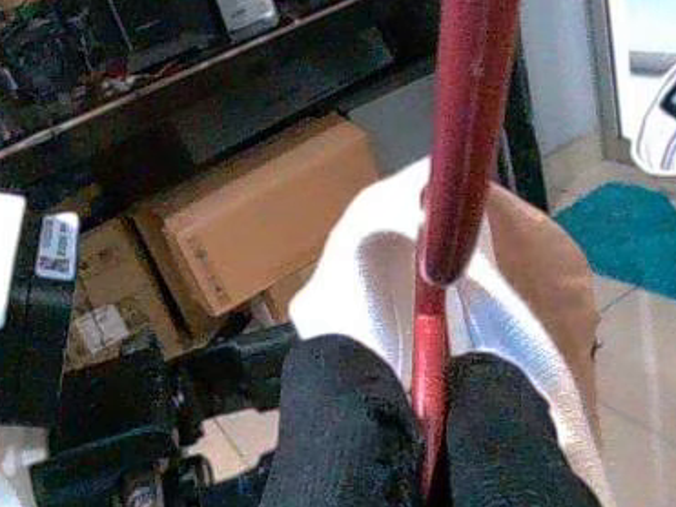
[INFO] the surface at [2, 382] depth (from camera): 17.1 cm
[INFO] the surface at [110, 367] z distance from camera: 21.9 cm
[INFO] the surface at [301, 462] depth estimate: 6.7 cm
